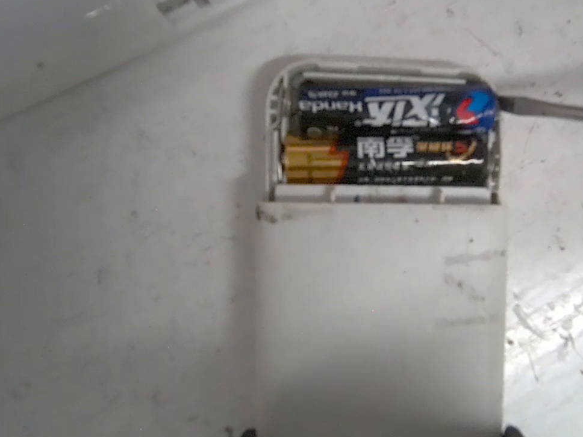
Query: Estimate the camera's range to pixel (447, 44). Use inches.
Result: 3.6 in.
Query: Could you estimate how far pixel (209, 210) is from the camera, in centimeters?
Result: 10.1 cm.
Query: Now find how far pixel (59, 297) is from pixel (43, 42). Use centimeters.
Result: 5.2 cm.
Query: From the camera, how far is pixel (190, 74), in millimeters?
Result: 100 mm.
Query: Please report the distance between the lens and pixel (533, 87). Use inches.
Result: 3.5 in.
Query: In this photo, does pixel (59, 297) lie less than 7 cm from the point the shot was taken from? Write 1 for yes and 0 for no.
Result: 0
